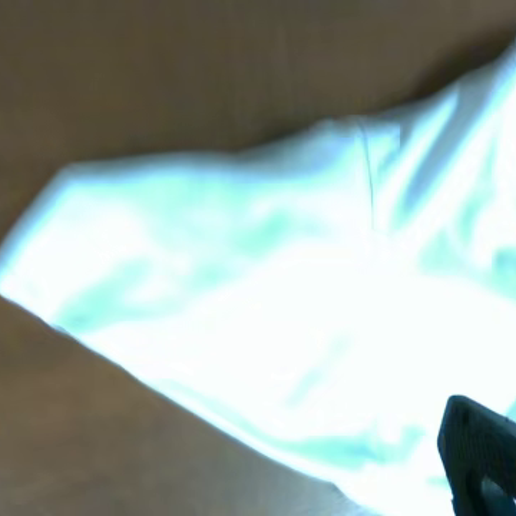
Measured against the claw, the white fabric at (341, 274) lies right.
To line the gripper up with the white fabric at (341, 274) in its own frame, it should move 0.069 m to the right and 0.050 m down.
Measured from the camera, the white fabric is 0.259 m away.
